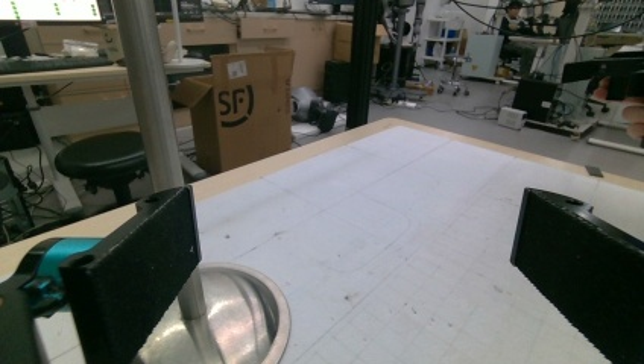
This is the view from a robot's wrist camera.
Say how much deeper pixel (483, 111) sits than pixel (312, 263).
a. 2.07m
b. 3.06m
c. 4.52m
b.
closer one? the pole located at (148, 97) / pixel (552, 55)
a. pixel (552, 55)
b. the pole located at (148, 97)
b.
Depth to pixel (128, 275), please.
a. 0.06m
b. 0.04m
a.
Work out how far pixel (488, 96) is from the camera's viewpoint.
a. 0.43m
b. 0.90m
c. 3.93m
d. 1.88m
c.
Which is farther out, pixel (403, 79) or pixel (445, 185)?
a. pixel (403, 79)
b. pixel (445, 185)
a.
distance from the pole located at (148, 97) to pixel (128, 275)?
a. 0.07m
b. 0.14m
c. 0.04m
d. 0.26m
b.
